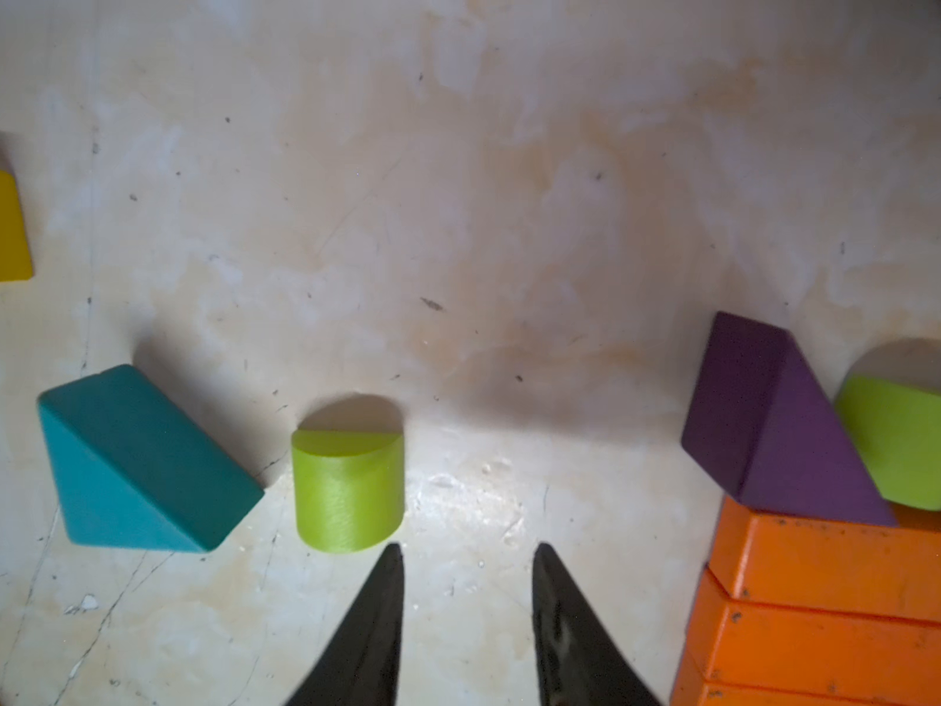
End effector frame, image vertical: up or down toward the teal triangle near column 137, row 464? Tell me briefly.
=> Up, in the image.
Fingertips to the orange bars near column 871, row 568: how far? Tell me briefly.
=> Roughly 12.6 centimetres.
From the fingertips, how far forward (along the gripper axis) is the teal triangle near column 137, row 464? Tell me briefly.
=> Roughly 2.3 centimetres.
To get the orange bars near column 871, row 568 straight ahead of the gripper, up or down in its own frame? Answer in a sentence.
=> Move the gripper down.
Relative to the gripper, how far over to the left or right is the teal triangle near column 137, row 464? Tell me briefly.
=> Just about 9.1 centimetres left.
